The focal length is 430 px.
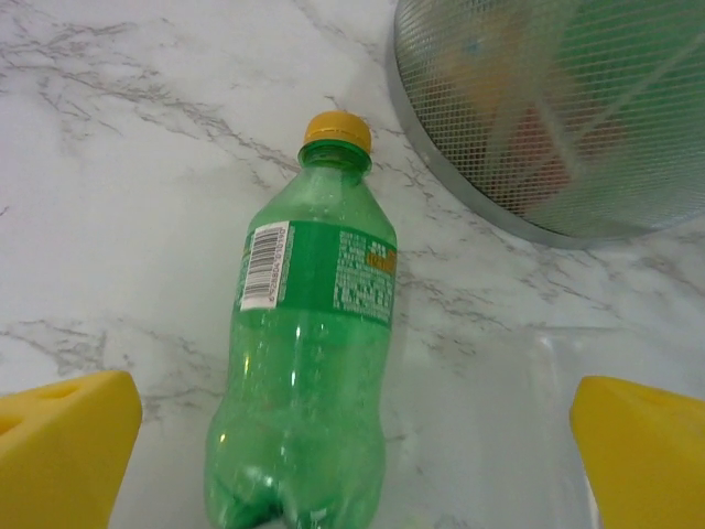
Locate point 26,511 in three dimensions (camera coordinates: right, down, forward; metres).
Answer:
(-0.049, 0.038, 0.065)

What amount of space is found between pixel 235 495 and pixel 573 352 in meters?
0.19

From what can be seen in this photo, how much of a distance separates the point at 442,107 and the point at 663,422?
167 millimetres

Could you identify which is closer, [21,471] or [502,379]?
[21,471]

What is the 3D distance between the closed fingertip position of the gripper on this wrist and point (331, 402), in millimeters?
40

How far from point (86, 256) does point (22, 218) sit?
0.100ft

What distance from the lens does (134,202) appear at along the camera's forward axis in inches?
7.65

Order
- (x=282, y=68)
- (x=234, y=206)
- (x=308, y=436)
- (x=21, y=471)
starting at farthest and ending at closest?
(x=282, y=68)
(x=234, y=206)
(x=308, y=436)
(x=21, y=471)

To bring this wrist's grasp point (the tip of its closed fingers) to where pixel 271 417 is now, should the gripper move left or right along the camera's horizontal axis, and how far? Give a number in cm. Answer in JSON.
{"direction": "left", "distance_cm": 2.4}

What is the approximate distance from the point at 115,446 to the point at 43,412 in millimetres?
20

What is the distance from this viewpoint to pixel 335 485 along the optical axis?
0.434 ft

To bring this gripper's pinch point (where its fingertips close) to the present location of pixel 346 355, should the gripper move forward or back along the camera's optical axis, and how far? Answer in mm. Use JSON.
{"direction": "forward", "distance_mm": 42}

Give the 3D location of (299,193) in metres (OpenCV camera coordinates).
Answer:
(-0.019, -0.026, 0.162)

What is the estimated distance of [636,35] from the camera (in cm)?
12.5

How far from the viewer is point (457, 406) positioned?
0.20m

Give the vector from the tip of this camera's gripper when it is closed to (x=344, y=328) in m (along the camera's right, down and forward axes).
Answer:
(-0.003, -0.008, 0.044)

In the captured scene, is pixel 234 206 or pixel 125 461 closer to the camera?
pixel 125 461

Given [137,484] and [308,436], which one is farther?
[137,484]

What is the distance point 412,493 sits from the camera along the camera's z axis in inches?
7.38

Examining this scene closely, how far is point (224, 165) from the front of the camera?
0.21 metres

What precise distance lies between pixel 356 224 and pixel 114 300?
0.11m

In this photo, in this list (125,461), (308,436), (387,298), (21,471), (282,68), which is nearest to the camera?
(21,471)

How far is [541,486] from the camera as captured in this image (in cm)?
20.0

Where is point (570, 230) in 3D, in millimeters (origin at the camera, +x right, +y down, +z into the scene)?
(112, -16, 218)

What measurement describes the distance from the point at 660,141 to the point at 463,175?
0.290 ft

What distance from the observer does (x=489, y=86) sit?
0.18 m

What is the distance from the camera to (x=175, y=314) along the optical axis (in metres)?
0.18
